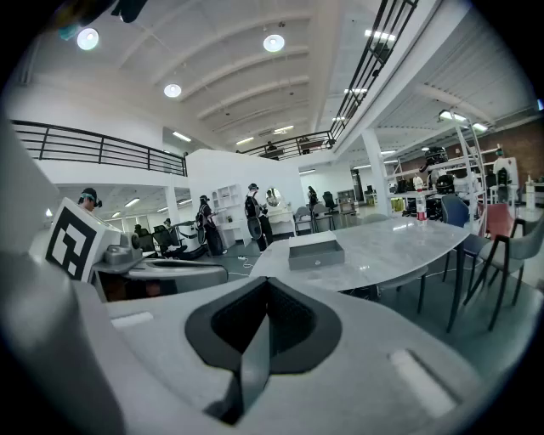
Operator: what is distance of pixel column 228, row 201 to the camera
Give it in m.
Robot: around 3.93 metres
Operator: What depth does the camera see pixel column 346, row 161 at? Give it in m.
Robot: around 4.95 metres
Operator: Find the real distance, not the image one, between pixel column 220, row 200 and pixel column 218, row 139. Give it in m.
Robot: around 4.24 metres
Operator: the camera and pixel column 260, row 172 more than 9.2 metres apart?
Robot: no
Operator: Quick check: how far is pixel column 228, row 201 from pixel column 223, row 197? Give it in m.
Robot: around 0.23 metres
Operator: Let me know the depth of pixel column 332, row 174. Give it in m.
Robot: around 5.17 metres
